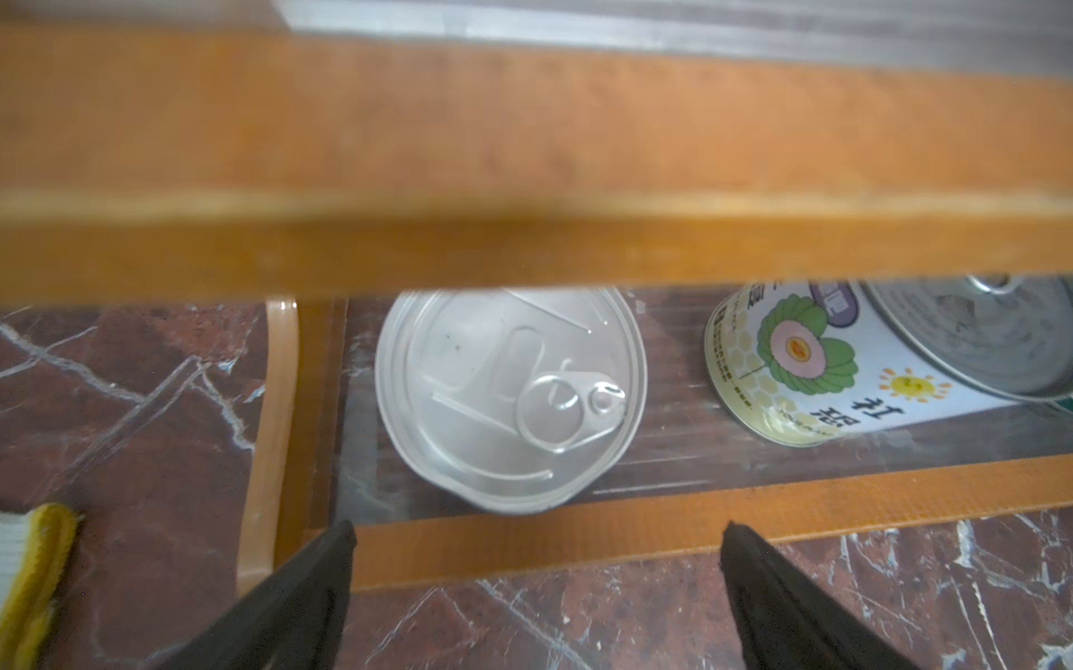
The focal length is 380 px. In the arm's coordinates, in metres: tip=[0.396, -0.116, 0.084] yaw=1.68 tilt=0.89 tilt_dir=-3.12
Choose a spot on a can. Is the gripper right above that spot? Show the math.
Can: pixel (512, 373)
Where the gripper would land: (521, 534)
Gap right in the image ≈ -0.007 m
Gap up in the image ≈ 0.041 m
Image right, in the arm's axes = (cos(yaw), sin(yaw)) = (cos(1.68), sin(1.68)) = (-0.109, 0.994)
Image up, in the arm's axes = (-sin(yaw), cos(yaw)) = (-0.994, -0.109)
Move = gap right × image right + gap up × image up = -0.007 × (-0.109, 0.994) + 0.041 × (-0.994, -0.109) = (-0.040, -0.011) m
Goal = tip + move = (0.396, -0.116) + (-0.040, -0.011) = (0.356, -0.127) m
Distance to move = √((-0.040)² + (-0.011)²) = 0.041 m
Lined up (within 0.02 m)? 0.041 ≥ 0.02, so no
